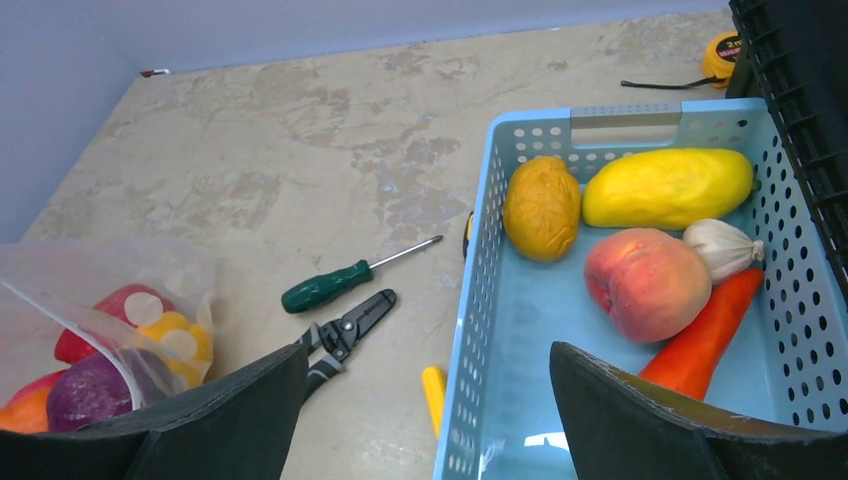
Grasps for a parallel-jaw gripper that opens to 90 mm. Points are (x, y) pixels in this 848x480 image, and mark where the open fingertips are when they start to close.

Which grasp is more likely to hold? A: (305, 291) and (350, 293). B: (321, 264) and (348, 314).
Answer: B

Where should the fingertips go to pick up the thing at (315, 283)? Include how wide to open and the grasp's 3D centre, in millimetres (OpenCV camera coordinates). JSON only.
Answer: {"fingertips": [[325, 265], [339, 318]], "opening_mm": 61, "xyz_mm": [-94, 43, 410]}

